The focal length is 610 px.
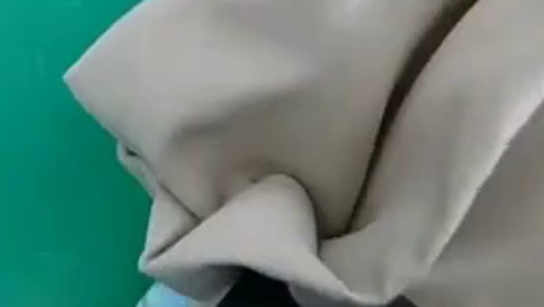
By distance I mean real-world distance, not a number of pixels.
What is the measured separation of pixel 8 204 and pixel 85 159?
0.076ft

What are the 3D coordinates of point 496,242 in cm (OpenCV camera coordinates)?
(4.0, 1.6, 11.1)

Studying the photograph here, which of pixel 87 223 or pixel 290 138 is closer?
pixel 290 138

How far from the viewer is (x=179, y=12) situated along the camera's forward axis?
8.9cm

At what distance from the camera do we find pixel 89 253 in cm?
16.1

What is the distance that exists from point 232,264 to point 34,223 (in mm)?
96

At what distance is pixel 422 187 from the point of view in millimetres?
91

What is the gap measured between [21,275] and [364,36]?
11.3cm

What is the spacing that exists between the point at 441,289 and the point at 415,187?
0.084 ft

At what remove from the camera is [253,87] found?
90 mm

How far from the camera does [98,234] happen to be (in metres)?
0.161

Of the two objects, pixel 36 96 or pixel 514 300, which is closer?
pixel 514 300

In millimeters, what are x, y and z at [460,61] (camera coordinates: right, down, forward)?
(28, -14, 96)

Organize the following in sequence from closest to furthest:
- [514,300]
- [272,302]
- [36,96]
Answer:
[272,302], [514,300], [36,96]

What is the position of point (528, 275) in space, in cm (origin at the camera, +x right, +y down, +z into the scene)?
(4.6, 2.2, 11.2)

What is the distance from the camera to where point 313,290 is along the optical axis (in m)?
0.080

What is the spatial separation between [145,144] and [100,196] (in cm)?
7.8

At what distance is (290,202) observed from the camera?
0.297 feet

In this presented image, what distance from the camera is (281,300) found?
0.082 meters

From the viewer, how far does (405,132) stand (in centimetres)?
9.7

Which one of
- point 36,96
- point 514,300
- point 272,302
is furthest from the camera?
point 36,96

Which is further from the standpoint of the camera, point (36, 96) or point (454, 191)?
point (36, 96)

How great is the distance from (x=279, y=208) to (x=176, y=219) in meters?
0.016
